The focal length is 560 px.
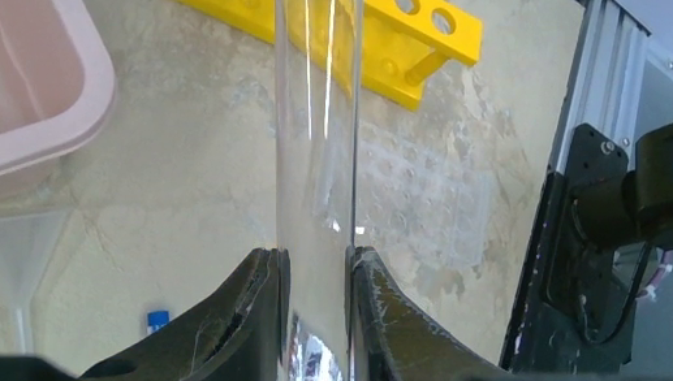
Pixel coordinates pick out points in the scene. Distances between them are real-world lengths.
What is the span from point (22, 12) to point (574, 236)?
462 millimetres

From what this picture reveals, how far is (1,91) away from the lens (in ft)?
1.11

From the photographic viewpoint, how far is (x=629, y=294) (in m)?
0.52

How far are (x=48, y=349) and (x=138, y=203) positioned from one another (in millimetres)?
98

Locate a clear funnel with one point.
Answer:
(22, 239)

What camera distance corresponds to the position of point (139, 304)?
34.8 cm

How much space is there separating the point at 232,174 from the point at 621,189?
1.087 feet

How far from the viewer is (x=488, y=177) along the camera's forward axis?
50.3cm

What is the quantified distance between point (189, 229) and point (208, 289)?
41 mm

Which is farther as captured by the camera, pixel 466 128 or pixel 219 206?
pixel 466 128

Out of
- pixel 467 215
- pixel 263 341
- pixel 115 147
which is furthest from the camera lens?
pixel 467 215

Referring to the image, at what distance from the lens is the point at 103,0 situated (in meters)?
0.39

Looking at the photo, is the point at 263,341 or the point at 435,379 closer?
the point at 435,379

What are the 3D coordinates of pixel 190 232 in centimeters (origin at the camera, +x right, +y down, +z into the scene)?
(-9.6, 2.7, 37.3)

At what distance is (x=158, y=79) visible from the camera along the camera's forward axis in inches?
15.38

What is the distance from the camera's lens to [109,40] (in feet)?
1.25

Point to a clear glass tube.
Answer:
(318, 43)

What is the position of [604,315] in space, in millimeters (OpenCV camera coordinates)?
(242, 112, 502)

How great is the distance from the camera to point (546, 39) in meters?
0.59
